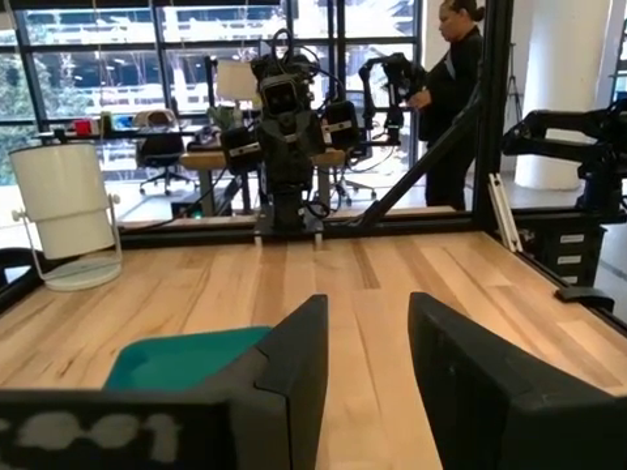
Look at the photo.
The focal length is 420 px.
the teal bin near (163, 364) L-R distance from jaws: Left by 150 millimeters
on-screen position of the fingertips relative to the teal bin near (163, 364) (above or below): Above
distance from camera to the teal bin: 346 millimeters
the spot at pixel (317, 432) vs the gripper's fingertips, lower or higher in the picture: Lower
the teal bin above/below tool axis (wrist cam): Down by 159 millimeters
